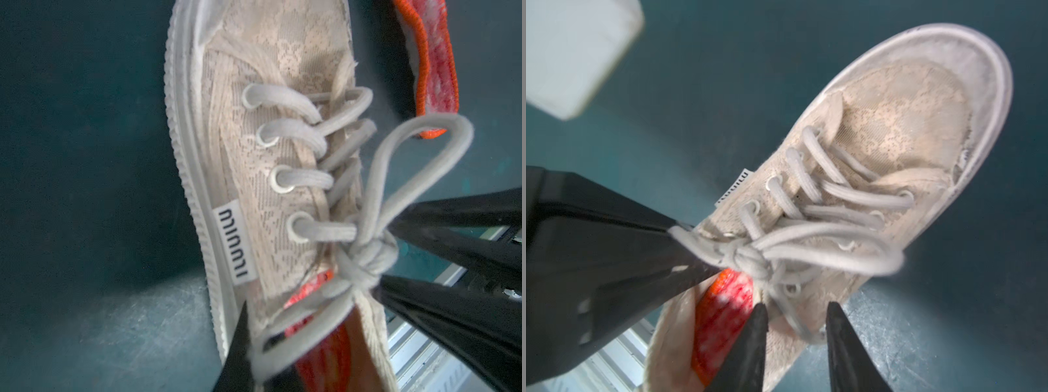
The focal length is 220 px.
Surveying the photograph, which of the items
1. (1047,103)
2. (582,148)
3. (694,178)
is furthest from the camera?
(582,148)

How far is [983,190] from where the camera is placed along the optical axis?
0.449ft

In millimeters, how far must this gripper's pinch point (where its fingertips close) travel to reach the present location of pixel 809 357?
98

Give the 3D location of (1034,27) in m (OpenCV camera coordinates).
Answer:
(0.151, -0.096, 0.131)

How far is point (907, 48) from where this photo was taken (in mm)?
119

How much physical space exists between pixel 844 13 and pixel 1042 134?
15.1 cm

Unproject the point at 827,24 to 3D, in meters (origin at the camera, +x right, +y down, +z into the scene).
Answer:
(0.032, -0.127, 0.173)

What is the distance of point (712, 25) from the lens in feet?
0.69

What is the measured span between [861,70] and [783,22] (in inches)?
3.93

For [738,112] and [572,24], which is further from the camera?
[572,24]

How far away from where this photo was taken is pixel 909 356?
14.7 centimetres

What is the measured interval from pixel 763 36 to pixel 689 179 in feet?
0.45

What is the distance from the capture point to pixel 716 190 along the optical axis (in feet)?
0.66

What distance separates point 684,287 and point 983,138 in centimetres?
15.9

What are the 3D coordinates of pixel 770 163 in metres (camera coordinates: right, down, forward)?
(-0.009, -0.017, 0.127)

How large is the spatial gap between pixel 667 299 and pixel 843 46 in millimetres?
194

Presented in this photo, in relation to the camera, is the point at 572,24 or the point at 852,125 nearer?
the point at 852,125

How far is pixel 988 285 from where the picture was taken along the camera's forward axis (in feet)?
0.44

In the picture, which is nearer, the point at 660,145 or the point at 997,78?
the point at 997,78

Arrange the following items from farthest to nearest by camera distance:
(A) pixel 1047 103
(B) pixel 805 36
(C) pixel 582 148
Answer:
(C) pixel 582 148 → (B) pixel 805 36 → (A) pixel 1047 103

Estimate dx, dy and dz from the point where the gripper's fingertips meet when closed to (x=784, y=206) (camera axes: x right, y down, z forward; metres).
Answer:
(-0.006, -0.045, 0.019)

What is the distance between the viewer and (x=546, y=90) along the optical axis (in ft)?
0.96

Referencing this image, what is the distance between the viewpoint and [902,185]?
0.362 feet

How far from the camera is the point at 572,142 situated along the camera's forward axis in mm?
271

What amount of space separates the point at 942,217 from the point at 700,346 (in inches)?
6.33

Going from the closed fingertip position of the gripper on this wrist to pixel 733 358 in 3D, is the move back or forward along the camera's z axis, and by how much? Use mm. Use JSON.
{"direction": "back", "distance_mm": 29}

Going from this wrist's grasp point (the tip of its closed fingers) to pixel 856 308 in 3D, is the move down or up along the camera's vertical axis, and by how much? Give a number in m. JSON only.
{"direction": "down", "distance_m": 0.025}
